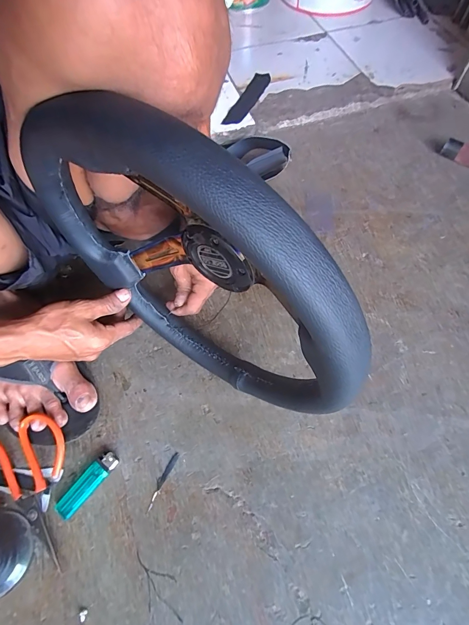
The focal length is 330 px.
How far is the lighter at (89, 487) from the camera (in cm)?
39.3
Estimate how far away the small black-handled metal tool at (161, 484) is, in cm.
39.8
